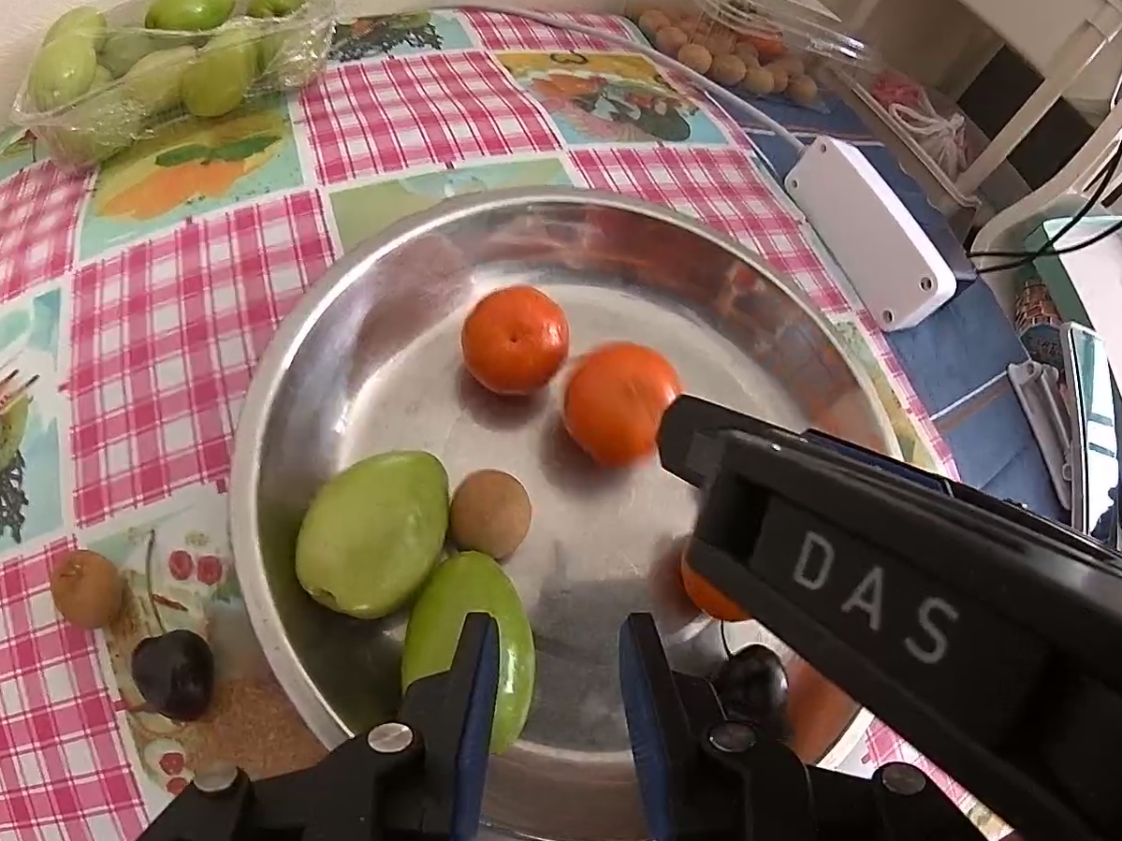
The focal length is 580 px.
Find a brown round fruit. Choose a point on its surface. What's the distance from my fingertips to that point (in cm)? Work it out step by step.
Where the fingertips would meet: at (553, 634), depth ≈ 13.1 cm
Brown round fruit: at (491, 505), depth ≈ 16.8 cm
Ahead = object depth − fingertip depth = 16.8 − 13.1 = 3.7 cm
Right of the fingertips ≈ -1.8 cm
Down from the fingertips ≈ -2.9 cm
Straight-line distance = √(ahead² + right² + down²) = √(3.7² + (-1.8)² + (-2.9)²) = 5.0 cm
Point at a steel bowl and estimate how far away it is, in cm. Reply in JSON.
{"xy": [361, 375], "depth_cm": 18.9}
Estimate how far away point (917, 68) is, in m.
0.492
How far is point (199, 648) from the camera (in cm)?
14.1
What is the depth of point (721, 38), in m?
0.341
